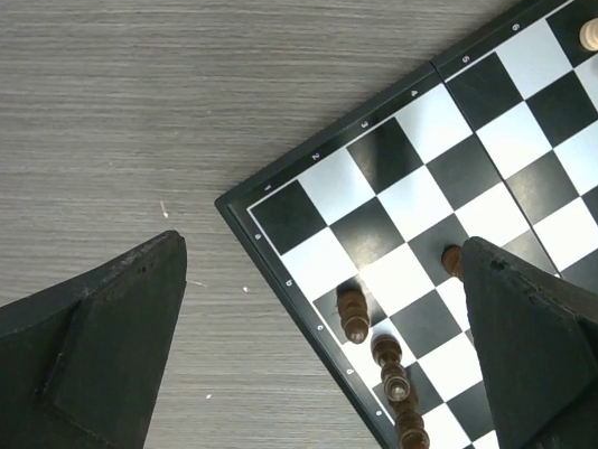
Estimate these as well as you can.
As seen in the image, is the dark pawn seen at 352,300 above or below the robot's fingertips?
below
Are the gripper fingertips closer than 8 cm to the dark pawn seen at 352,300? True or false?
false
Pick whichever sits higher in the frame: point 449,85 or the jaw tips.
point 449,85
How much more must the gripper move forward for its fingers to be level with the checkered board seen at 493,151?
roughly 102 mm
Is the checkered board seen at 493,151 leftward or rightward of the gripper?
right
